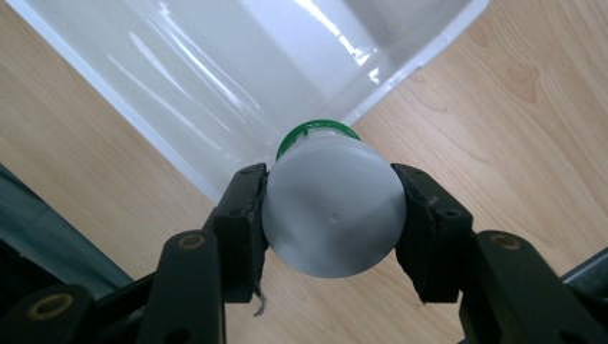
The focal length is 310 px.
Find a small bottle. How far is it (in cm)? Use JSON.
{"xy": [334, 198], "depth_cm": 8.4}
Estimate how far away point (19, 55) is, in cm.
27.5
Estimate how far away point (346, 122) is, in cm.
16.0
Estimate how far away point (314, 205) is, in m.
0.085
